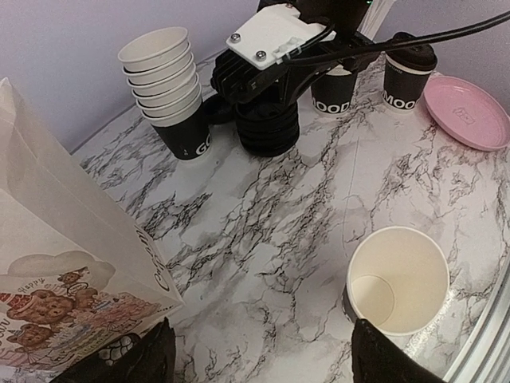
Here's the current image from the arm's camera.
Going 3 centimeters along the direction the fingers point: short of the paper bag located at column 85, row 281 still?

Yes

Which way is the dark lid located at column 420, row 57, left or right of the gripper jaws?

Right, no doubt.

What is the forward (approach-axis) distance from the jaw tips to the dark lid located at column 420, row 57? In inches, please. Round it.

Roughly 12 inches ahead of the tips.

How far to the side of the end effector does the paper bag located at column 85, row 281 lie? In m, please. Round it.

0.13 meters to the left, roughly.

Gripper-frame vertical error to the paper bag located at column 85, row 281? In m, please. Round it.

Shift 0.04 meters down.

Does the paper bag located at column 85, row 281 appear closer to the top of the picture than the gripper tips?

Yes.

